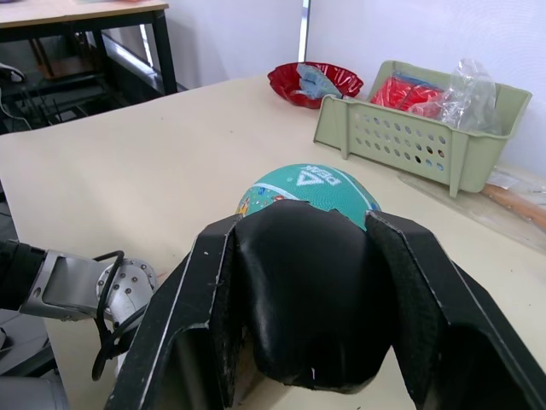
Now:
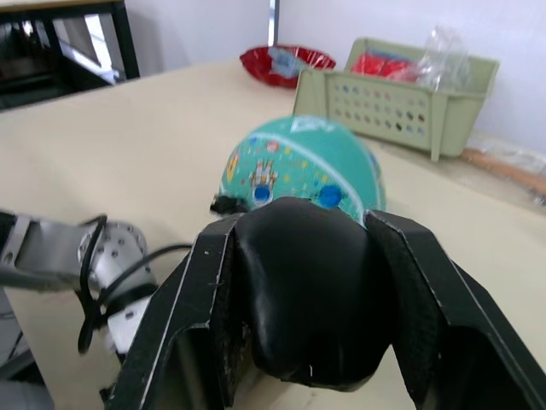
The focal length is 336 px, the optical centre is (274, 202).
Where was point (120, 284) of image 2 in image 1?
[133, 321]
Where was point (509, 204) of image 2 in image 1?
[527, 248]
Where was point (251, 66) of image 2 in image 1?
[278, 84]
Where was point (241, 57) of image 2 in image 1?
[269, 75]
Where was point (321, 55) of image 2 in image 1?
[349, 73]
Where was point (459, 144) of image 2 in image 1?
[479, 182]
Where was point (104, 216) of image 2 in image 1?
[121, 252]
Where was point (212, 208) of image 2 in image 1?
hidden
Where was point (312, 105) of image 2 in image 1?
[333, 132]
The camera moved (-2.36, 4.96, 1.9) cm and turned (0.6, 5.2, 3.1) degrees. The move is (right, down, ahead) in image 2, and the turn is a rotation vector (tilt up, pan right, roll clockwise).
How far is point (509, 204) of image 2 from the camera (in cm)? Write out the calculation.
In image 1: (527, 248)
Lens distortion: small
With the camera's turn undone = (527, 248) rotated by (-0.6, -5.2, -3.1) degrees = (484, 237)
Shift in y = 237 - 204 = 33 px
Pixels from centre = 237 - 202 = 35 px
Depth = (focal length * move down - pixels from centre * move ahead) / shift = (336 * 4.96 - 35 * 1.9) / 33 = (1666.56 - 66.5) / 33 = 1600.06 / 33 = 48.5 cm
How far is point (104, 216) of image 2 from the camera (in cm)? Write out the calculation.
In image 1: (121, 252)
Lens distortion: small
With the camera's turn undone = (121, 252) rotated by (-0.6, -5.2, -3.1) degrees = (85, 268)
Shift in y = 268 - 216 = 52 px
Pixels from centre = 268 - 202 = 66 px
Depth = (focal length * move down - pixels from centre * move ahead) / shift = (336 * 4.96 - 66 * 1.9) / 52 = (1666.56 - 125.4) / 52 = 1541.16 / 52 = 29.6 cm
